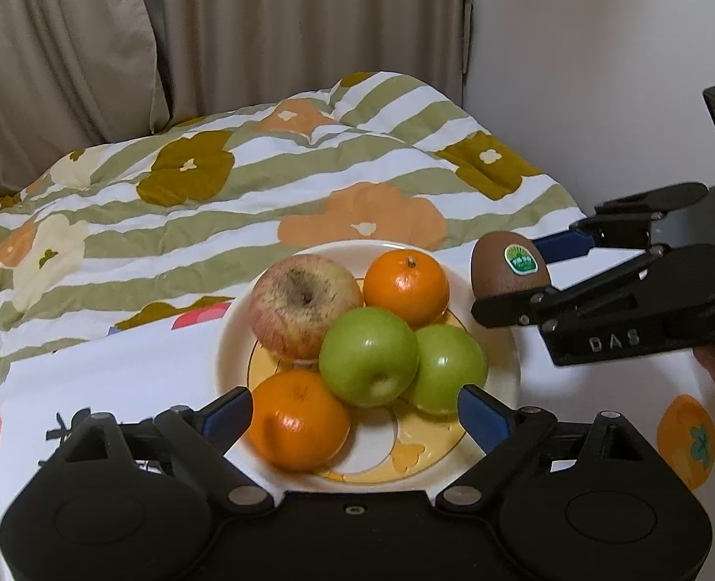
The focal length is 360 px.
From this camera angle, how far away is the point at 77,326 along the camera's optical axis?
505 millimetres

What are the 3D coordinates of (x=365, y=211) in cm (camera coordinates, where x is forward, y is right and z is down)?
(64.5, 1.4, -14.2)

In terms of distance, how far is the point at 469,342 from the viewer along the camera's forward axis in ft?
0.669

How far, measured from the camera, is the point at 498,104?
1.053 meters

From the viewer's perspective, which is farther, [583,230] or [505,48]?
[505,48]

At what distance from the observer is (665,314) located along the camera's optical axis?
0.089 metres

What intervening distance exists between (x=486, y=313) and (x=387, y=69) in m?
1.254

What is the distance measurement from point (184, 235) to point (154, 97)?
550mm

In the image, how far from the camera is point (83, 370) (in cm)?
24.7

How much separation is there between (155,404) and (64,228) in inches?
28.51

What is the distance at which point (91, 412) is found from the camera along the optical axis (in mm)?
222

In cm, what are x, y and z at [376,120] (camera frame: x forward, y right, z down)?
(90.4, 5.1, -45.8)

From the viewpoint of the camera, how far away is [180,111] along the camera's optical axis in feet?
3.099

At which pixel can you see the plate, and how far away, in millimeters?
(506,360), 220 millimeters

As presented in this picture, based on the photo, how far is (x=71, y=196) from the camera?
2.377 feet

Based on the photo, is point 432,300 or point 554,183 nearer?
point 432,300

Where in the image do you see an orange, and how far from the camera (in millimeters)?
(298, 420), 178 millimeters

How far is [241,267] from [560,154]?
901mm

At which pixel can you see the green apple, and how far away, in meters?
(369,355), 0.175 meters

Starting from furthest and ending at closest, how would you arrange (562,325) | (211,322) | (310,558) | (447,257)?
(447,257) > (211,322) > (562,325) > (310,558)

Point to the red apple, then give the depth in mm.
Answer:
(304,304), 210 mm
